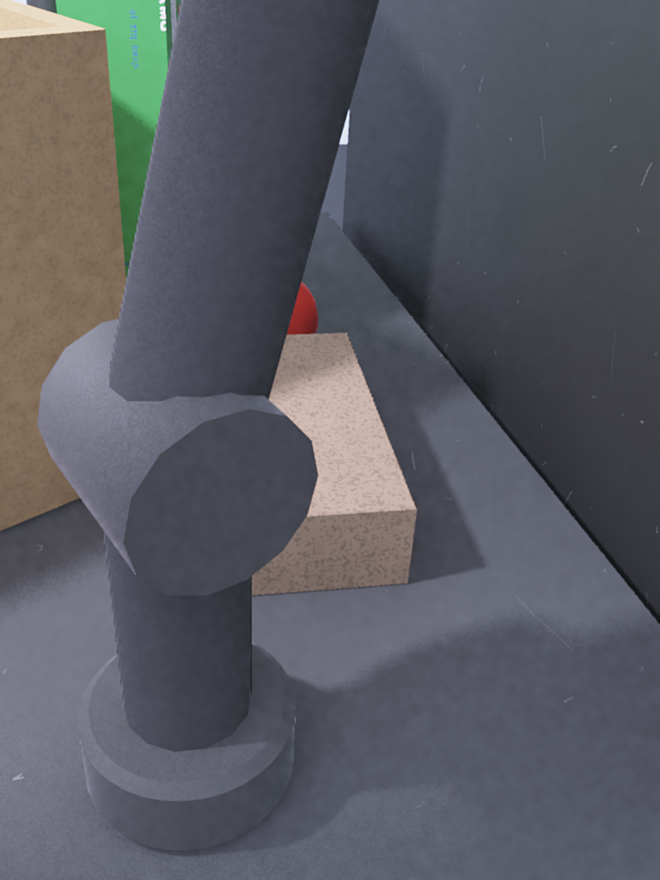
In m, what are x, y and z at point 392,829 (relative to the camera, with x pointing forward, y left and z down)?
(0.318, -0.022, 0.137)

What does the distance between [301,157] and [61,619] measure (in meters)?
0.260

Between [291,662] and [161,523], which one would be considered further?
[291,662]

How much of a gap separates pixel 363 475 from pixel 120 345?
0.200 meters

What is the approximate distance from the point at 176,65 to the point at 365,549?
0.813 feet

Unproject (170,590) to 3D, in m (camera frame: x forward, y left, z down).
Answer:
(0.242, 0.043, 0.040)

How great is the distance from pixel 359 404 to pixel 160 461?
26.1cm

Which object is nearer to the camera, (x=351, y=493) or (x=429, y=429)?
(x=351, y=493)

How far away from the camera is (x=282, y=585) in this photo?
1.352 feet

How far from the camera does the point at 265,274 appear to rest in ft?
0.725

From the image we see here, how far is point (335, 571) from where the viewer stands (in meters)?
0.413

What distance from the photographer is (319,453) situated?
43.2cm

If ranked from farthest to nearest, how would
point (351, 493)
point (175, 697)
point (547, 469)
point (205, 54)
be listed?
1. point (547, 469)
2. point (351, 493)
3. point (175, 697)
4. point (205, 54)

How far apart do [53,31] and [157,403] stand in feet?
0.680

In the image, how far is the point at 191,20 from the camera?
202 millimetres

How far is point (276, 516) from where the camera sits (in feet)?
0.825

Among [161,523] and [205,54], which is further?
[161,523]

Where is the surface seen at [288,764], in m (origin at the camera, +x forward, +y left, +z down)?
(0.320, 0.015, 0.115)

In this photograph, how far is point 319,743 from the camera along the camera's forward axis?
34.7 cm

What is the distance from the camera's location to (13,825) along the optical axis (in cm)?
31.2

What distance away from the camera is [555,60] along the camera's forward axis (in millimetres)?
478

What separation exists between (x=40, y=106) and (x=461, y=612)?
0.280m

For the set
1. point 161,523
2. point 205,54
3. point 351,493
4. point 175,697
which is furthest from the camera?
point 351,493
